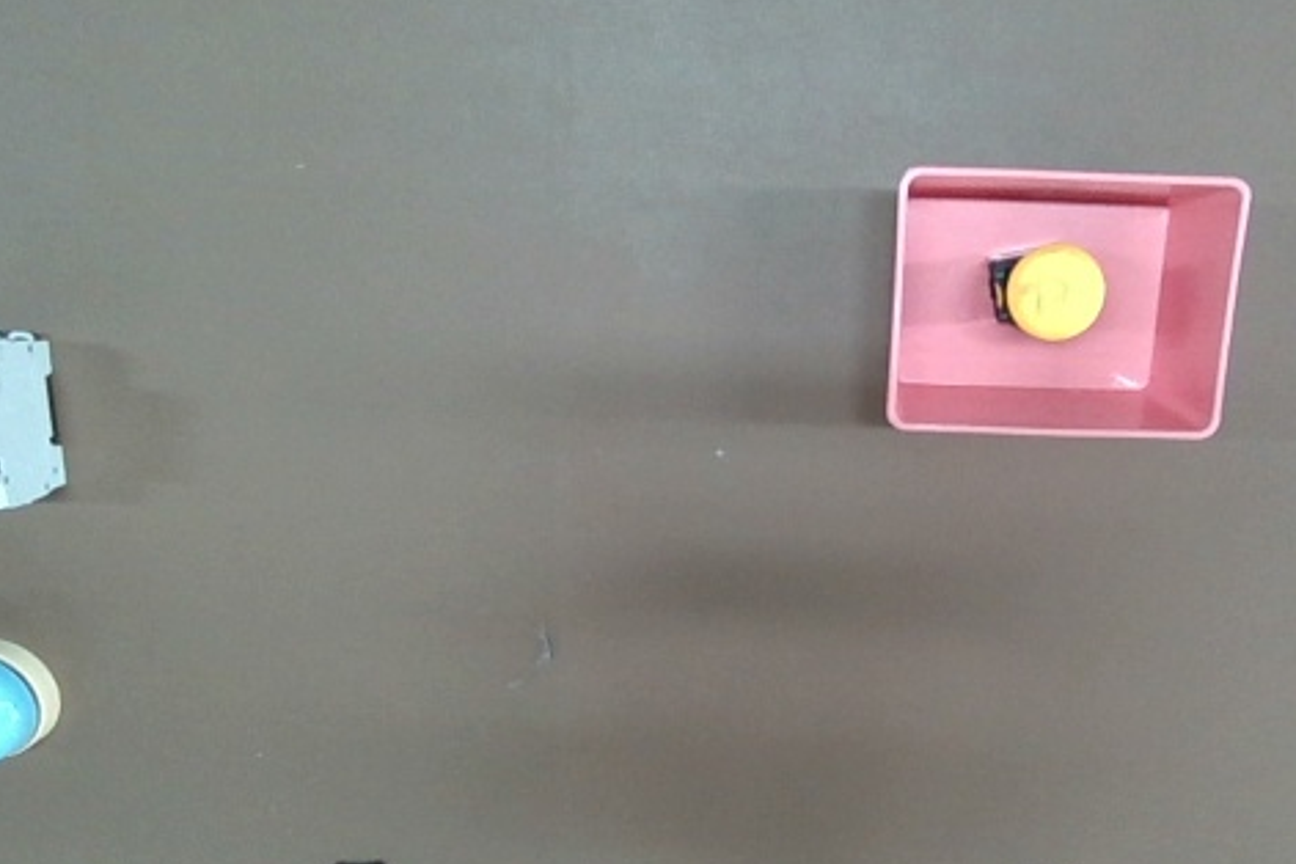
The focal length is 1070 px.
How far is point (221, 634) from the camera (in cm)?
55.9
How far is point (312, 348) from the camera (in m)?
0.517
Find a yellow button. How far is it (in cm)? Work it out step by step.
Position in the image: (1055, 284)
Endpoints: (1005, 293), (1104, 293)
Span in the image = 1104 - 1005 = 99 px
True span ≈ 4.0 cm
Depth = focal length · true span / span in the image = 1070 · 4.0 / 99 = 43.2 cm
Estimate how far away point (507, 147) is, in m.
0.492
